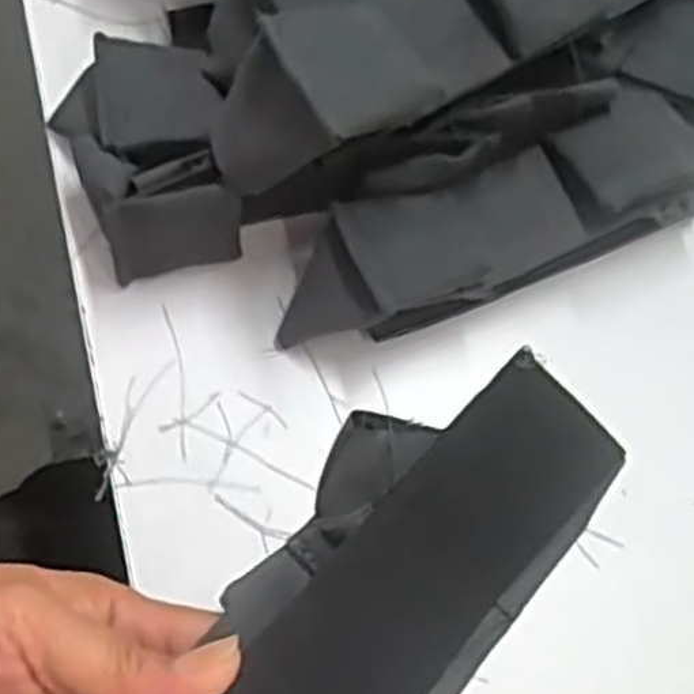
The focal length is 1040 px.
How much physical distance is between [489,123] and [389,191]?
0.150 ft

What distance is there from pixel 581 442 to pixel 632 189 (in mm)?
169

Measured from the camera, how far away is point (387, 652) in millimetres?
236

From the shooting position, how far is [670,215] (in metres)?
0.43

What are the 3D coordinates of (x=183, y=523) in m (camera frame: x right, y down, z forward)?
(-0.060, 0.065, 0.372)

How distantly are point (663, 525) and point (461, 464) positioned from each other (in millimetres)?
166

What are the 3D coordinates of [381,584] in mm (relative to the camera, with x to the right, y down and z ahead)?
(8, 56, 239)

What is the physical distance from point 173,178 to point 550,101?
14.4 centimetres

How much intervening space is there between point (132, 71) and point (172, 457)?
0.15 meters

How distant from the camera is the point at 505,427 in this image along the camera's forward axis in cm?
25.9

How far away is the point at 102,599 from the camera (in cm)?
24.4

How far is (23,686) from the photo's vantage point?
217 millimetres

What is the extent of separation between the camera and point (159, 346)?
39.5 centimetres

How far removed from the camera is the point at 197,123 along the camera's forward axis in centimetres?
39.8

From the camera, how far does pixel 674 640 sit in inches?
14.76

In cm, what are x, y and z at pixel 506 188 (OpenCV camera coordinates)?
(6.0, -5.9, 41.9)

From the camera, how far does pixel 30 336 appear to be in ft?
4.11

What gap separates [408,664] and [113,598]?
74 mm
